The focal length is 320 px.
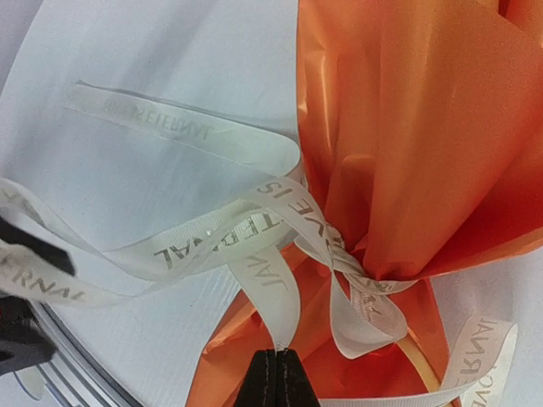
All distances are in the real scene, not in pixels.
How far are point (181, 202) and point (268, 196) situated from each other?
0.11 meters

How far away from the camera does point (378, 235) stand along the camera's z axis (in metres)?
0.10

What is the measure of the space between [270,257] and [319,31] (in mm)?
91

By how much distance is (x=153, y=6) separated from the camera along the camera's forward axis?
8.87 inches

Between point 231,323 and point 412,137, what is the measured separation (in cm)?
11.1

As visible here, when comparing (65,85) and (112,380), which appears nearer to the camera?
(112,380)

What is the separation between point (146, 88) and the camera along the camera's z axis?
221 mm

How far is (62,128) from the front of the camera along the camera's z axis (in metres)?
0.26

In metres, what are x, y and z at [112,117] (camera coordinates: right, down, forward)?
(-0.130, -0.070, 0.233)

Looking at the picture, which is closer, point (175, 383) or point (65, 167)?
point (175, 383)

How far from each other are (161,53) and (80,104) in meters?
0.10

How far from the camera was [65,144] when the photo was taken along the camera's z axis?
25.4 centimetres

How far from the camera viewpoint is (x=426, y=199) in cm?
8.6

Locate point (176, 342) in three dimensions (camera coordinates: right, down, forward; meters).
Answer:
(-0.068, 0.100, 0.208)

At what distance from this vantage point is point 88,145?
0.24 m

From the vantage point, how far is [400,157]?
0.271 feet

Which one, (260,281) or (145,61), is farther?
(145,61)
